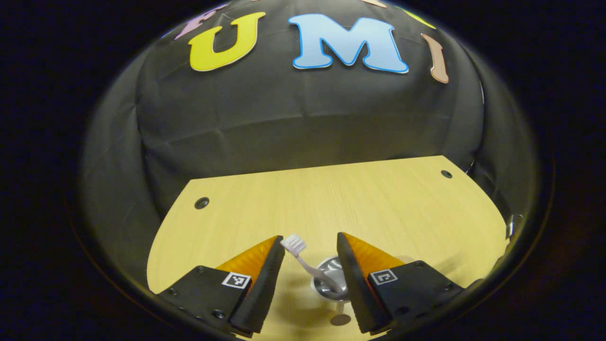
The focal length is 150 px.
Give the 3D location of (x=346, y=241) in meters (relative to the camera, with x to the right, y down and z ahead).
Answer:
(0.040, 0.071, 0.119)

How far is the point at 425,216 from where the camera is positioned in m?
0.283

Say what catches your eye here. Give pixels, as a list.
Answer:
- cup [331,283]
- toothbrush [294,245]

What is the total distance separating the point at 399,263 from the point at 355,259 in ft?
0.112

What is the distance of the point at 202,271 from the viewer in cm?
5.7

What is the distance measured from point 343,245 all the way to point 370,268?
0.043 metres

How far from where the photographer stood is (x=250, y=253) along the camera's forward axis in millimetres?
100

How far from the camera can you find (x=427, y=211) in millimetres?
297

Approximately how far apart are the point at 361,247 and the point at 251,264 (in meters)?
0.087

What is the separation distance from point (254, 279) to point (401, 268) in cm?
9.0

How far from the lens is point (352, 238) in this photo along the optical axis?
123 mm

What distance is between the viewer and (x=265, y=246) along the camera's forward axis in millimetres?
114

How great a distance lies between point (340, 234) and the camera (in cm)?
13.3

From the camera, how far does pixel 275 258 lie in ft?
0.329

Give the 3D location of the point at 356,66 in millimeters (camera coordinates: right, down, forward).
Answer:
(151, -334, 298)
